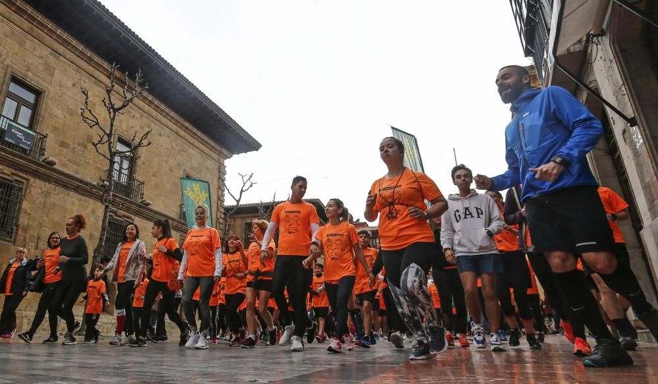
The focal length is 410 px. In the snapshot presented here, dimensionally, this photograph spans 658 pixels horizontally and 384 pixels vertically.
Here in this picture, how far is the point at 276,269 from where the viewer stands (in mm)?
5516

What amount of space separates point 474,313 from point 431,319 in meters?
1.45

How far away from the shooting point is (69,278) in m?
6.92

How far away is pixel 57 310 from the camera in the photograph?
22.6 ft

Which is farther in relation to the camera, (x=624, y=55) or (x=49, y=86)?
(x=49, y=86)

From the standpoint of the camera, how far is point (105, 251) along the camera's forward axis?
663 inches

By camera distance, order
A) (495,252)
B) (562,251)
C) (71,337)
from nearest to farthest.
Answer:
(562,251) → (495,252) → (71,337)

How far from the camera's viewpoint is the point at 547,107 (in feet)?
9.87

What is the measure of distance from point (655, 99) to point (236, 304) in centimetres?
731

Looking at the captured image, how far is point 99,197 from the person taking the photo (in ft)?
55.7

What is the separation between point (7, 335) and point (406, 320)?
896 cm

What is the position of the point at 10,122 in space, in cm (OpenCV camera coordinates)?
(-1070, -232, 1388)

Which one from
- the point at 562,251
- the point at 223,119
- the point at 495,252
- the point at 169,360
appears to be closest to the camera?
the point at 562,251

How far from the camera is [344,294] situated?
5391 millimetres

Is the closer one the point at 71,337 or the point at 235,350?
the point at 235,350

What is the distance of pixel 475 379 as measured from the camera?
200 cm

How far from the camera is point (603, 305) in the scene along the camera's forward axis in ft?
13.1

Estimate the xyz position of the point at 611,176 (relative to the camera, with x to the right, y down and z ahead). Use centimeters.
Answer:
(525, -29, 767)

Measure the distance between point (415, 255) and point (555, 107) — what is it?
161 cm

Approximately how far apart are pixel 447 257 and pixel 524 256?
5.08ft

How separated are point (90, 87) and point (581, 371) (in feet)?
64.0

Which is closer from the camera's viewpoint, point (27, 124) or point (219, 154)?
point (27, 124)

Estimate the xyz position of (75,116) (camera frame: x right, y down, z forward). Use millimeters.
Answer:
(-10050, -2980, 16391)
